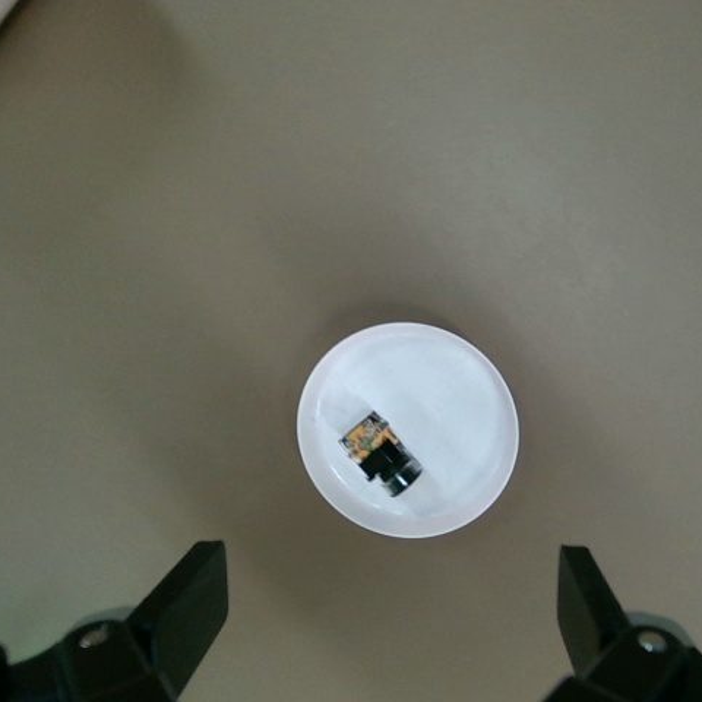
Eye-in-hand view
Let me know the depth of the white round plate.
[A] 326mm
[B] 224mm
[C] 474mm
[D] 689mm
C
Would you mind estimating how wide the white round plate is?
[A] 186mm
[B] 315mm
[C] 900mm
[D] 532mm
A
